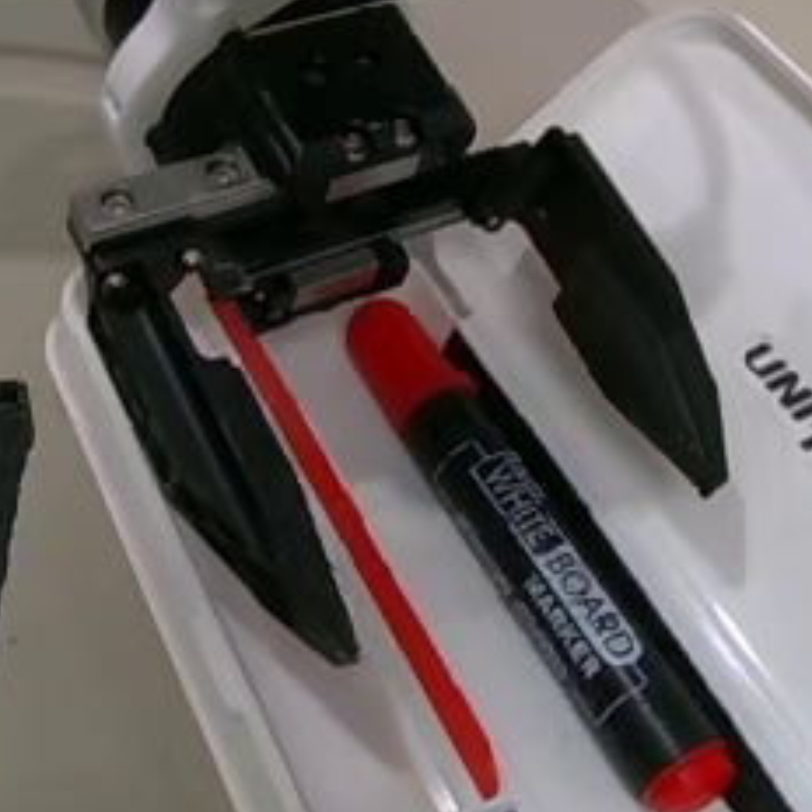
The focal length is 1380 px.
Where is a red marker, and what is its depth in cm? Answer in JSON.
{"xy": [670, 754], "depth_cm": 23.9}
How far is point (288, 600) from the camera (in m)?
0.219
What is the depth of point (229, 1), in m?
0.236
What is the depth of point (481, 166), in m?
0.281
